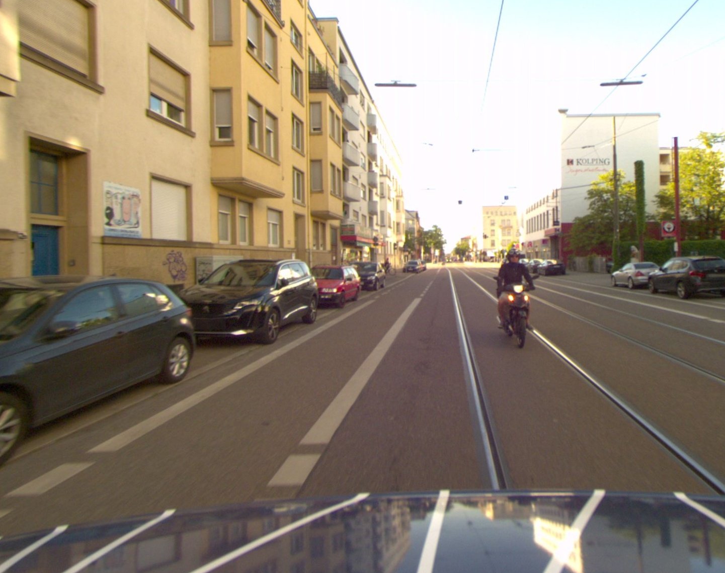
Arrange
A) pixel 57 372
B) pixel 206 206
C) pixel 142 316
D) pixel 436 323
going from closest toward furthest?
pixel 57 372 < pixel 142 316 < pixel 436 323 < pixel 206 206

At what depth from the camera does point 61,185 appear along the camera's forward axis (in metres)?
10.5

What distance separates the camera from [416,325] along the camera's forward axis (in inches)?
449

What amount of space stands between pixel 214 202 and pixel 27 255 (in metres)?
6.67

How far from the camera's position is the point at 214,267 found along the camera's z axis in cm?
1440

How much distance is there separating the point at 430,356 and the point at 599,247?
131ft

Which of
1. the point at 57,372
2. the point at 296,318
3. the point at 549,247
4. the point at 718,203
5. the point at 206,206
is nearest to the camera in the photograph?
the point at 57,372

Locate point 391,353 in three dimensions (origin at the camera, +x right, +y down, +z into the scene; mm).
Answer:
(601, 1197, 8325)

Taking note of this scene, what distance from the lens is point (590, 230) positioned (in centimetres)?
4099

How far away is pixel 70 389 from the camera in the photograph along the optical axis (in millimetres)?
4912

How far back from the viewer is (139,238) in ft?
40.0

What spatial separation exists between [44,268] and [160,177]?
12.0 feet

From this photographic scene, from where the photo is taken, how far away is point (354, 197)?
33.6 m

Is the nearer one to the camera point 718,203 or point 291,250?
point 291,250

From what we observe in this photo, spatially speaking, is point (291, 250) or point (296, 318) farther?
point (291, 250)

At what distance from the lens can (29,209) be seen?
10025 millimetres

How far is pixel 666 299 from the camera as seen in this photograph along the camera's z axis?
619 inches

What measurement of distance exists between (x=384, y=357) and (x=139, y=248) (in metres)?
7.22

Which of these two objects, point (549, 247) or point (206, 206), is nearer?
point (206, 206)

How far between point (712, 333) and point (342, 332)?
816 centimetres

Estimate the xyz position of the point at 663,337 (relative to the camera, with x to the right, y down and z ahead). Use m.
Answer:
(6.16, 1.06, 8.42)

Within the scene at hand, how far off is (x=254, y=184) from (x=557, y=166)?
43.2 m

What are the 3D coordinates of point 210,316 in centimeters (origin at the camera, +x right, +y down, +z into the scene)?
(-255, 50, 876)
